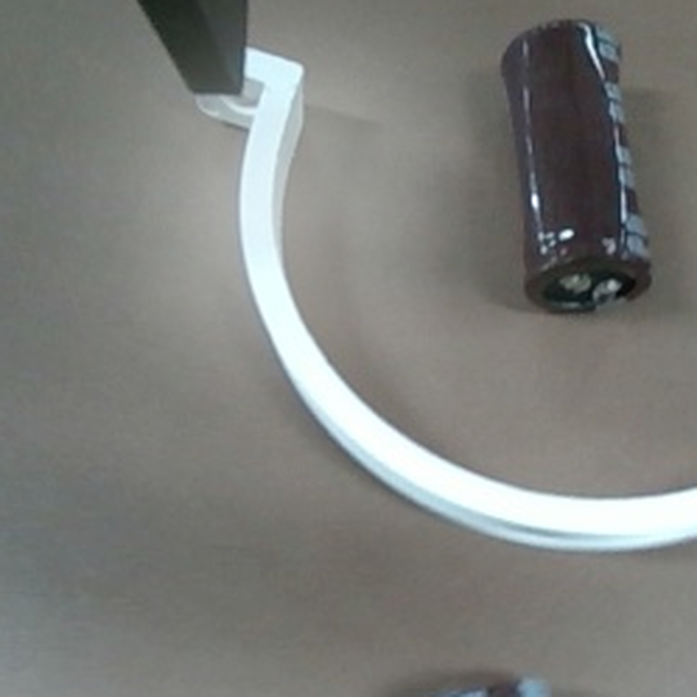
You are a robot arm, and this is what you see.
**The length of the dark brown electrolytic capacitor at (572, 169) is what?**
6.7 cm or so.

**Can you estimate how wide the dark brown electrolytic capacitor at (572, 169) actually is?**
Around 2.5 cm across.

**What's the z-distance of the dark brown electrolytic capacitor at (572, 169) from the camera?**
The dark brown electrolytic capacitor at (572, 169) sits about 24.1 cm away.

